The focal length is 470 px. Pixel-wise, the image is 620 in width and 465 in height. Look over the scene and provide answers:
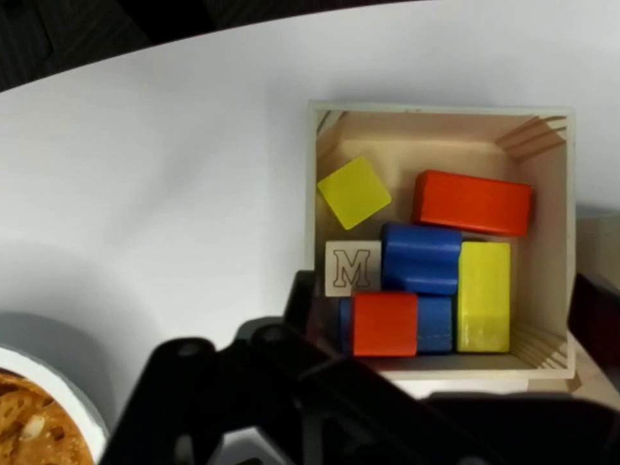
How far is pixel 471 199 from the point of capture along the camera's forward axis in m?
0.253

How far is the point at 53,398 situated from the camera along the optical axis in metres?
0.244

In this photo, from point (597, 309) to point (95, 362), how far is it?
263 millimetres

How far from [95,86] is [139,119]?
32 millimetres

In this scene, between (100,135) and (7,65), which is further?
(7,65)

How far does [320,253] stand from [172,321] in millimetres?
96

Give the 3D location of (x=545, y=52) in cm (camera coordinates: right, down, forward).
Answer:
(14.8, -11.4, 28.7)

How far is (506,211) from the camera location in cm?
25.3

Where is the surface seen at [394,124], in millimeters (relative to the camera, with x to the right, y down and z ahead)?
(45, -58, 250)

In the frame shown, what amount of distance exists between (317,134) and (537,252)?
13.6 centimetres

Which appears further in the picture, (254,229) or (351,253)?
(254,229)

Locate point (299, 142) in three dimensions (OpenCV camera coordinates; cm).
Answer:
(-0.6, -5.5, 28.9)

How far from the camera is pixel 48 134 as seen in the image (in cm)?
29.1

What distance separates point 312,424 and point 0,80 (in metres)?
1.185

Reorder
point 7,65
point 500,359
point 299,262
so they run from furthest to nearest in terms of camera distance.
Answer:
point 7,65
point 299,262
point 500,359

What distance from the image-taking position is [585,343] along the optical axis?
141mm

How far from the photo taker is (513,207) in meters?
0.253

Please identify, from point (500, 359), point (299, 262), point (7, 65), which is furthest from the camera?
point (7, 65)

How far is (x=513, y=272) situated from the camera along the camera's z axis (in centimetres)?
26.7

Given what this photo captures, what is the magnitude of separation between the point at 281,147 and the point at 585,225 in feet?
0.586

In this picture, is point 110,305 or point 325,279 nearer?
point 325,279

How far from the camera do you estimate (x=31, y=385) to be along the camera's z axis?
0.799ft

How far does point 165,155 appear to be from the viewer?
29.0 centimetres
